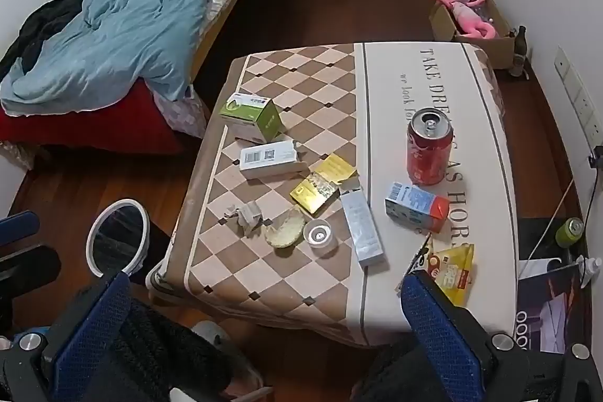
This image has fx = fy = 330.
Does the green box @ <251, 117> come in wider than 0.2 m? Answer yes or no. No.
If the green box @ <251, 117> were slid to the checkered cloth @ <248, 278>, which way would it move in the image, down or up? Down.
